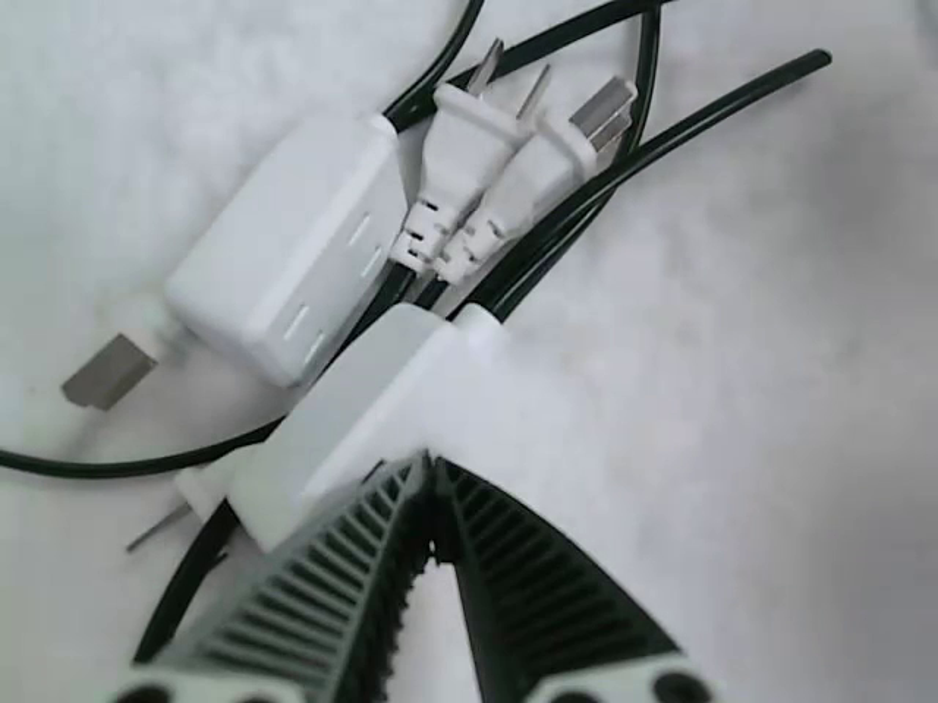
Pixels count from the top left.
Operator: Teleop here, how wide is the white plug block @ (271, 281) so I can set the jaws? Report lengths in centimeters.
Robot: Roughly 3.1 cm.
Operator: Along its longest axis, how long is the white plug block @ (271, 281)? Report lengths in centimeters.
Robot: Roughly 5.2 cm.
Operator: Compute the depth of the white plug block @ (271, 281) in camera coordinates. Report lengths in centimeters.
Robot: Roughly 11.0 cm.
